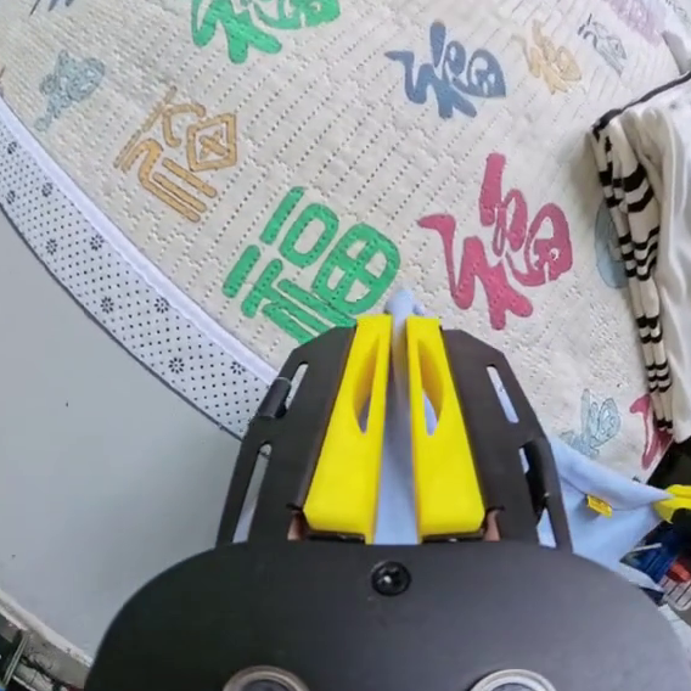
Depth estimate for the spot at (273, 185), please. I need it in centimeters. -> 22 centimeters or so.
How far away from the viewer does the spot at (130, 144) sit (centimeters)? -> It's roughly 20 centimeters from the lens.
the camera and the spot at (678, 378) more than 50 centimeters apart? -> no
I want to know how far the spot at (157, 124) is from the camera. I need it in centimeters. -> Approximately 20 centimeters.
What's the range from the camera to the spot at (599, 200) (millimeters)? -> Estimated at 247 millimeters.
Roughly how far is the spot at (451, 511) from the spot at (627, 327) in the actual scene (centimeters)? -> They're about 37 centimeters apart.
